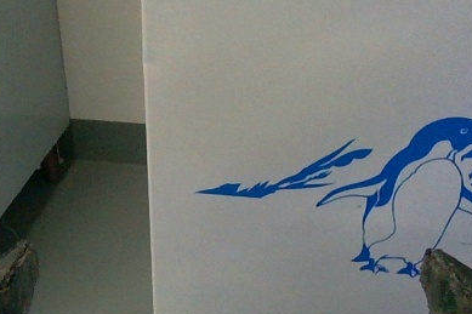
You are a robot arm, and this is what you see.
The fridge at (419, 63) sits 222 millimetres from the gripper's fingertips.
